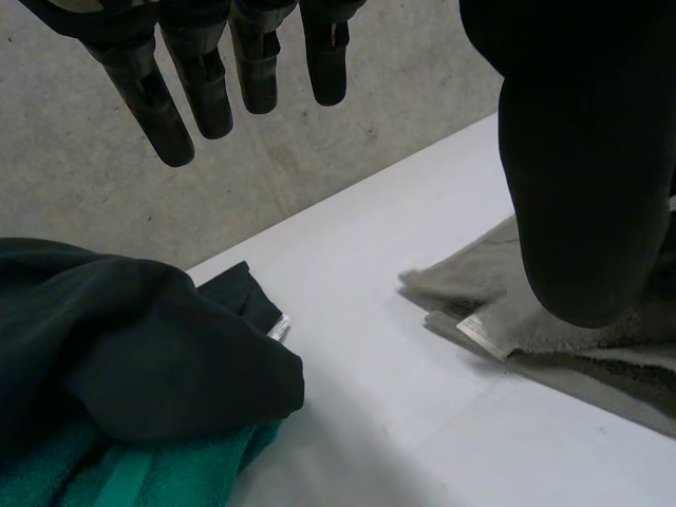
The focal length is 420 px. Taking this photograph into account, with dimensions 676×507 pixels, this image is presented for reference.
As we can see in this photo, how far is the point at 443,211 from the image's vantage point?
0.51m

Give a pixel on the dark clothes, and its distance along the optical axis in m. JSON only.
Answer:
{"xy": [127, 349], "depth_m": 0.224}

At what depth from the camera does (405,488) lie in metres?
0.21

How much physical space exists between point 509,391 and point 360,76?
0.69 m

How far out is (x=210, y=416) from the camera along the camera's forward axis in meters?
0.22

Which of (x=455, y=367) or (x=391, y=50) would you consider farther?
(x=391, y=50)

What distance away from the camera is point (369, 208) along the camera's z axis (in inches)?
24.96

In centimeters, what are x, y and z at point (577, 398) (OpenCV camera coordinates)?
(12.9, 7.7, 22.3)

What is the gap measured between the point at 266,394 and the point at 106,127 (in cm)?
53.0

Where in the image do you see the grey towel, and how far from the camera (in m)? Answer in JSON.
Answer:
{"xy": [570, 338], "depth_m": 0.250}

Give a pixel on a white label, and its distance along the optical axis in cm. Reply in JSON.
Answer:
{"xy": [481, 330], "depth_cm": 28.4}

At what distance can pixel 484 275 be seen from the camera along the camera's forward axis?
1.101 feet

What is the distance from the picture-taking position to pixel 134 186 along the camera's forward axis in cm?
62.4

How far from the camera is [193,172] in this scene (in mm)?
660

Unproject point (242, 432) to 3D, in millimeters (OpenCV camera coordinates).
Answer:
(-55, 100, 235)

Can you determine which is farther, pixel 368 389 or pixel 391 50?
pixel 391 50

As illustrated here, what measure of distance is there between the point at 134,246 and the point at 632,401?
642 millimetres

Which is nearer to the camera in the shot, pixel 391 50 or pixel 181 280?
pixel 181 280

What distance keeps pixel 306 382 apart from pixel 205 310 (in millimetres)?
102

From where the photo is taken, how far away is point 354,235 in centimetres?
55.5
